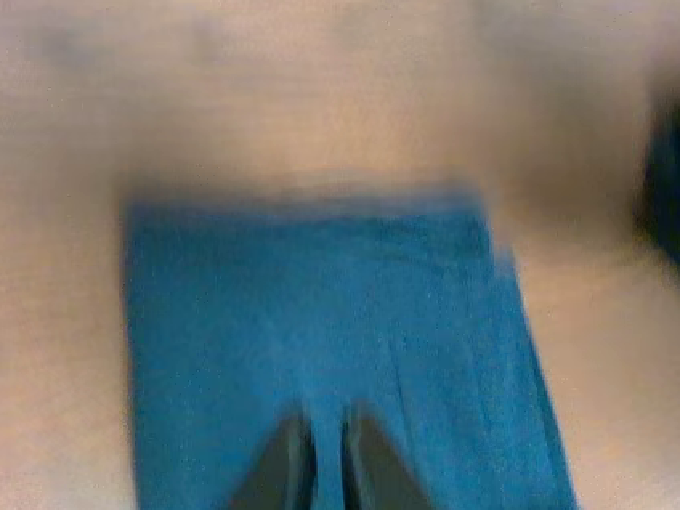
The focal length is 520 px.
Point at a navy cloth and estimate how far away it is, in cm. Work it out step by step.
Location: (308, 310)
Edge pixels: (132, 375), (538, 366)
Size in pixels = sqrt((538 - 132)^2 + (375 - 366)^2) = 406 px
True size ≈ 26.6 cm
Depth = focal length * true size / size in pixels = 520 * 26.6 / 406 = 34.1 cm
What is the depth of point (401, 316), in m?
0.344
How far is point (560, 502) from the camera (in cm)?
34.0
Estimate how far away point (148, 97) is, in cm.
33.3
